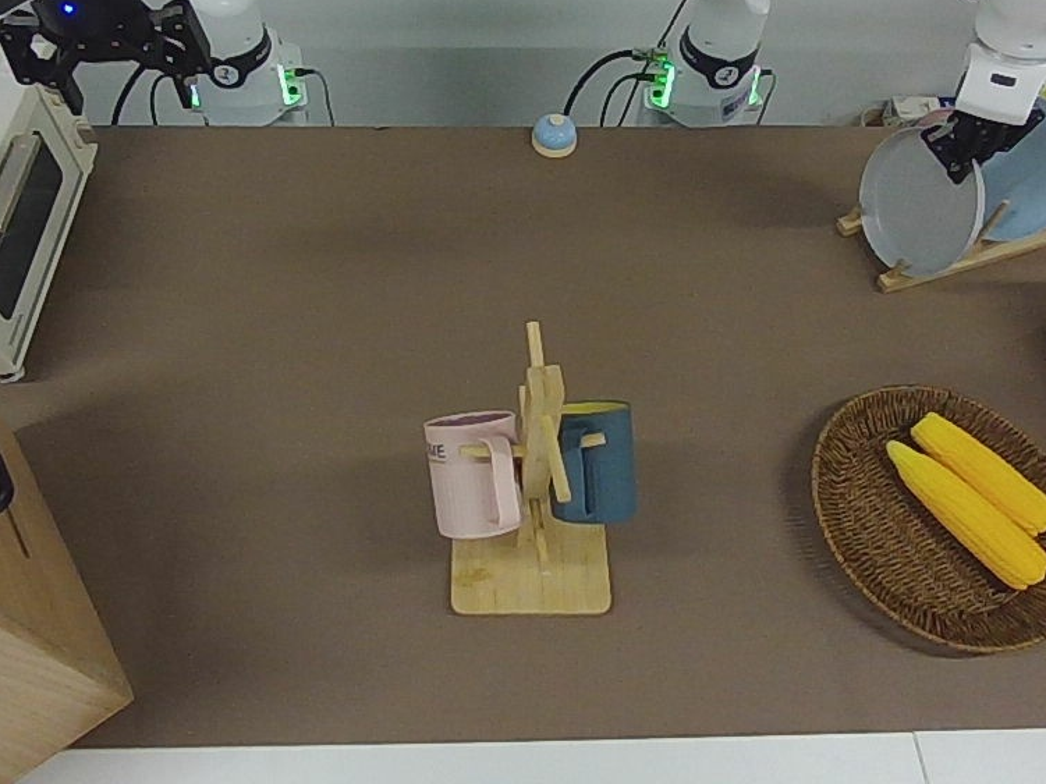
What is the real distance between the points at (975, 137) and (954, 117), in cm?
3.2
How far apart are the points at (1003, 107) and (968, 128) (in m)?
0.113
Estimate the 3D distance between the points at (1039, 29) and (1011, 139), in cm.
21.0
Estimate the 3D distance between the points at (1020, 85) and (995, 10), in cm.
7.7
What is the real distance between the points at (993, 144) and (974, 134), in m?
0.037
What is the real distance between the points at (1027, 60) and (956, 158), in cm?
18.0
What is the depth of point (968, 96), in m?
0.827
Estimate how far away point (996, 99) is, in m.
0.818
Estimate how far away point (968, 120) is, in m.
0.907
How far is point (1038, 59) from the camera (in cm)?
80.5
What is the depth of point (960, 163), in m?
0.975
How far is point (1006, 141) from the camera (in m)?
0.964
